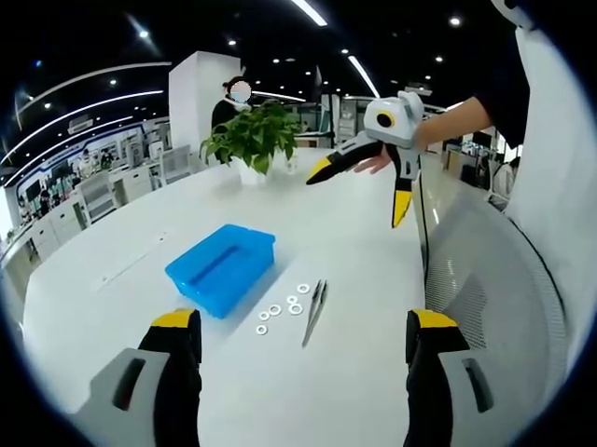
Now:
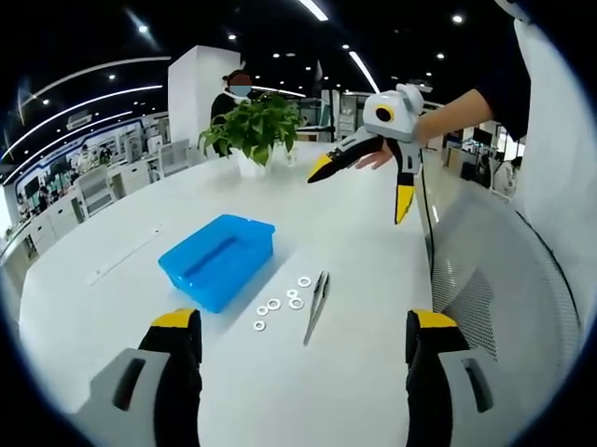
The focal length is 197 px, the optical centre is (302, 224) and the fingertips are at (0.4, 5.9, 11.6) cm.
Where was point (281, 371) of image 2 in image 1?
[281, 371]
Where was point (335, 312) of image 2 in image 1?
[333, 317]
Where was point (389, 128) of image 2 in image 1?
[389, 133]
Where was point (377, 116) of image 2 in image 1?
[378, 122]
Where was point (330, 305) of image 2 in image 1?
[328, 311]
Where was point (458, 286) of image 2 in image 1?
[454, 290]
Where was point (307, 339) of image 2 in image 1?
[305, 342]
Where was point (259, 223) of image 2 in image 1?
[260, 232]
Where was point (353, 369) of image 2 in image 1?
[348, 370]
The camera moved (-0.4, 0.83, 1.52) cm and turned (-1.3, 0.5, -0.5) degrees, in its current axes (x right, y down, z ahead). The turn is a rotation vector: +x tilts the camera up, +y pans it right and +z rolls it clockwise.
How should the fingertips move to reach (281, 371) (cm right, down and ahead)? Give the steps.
Match in image 1: (281, 371)
Lens distortion: too large to triangulate
Estimated depth ≈ 16.4 cm
Right of the camera ≈ -2.2 cm
Down from the camera ≈ 15.5 cm
From the fingertips = (right, down, depth) - fingertips = (-2.2, 15.5, 16.4) - (0.4, 5.9, 11.6) = (-2.6, 9.6, 4.8) cm
Would closing now pinch that exact spot? no
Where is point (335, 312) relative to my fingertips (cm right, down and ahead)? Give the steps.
Match in image 1: (333, 317)
Lens distortion: small
Corrected for the turn = (333, 317) rotated by (1.3, -0.5, 0.5) degrees = (330, 312)
Shift in x = 330 - 335 = -5 px, too small to triangulate
Estimated depth ≈ 23.3 cm
Right of the camera ≈ 4.2 cm
Down from the camera ≈ 11.4 cm
From the fingertips = (right, down, depth) - fingertips = (4.2, 11.4, 23.3) - (0.4, 5.9, 11.6) = (3.8, 5.5, 11.7) cm
Would closing now pinch that exact spot? no
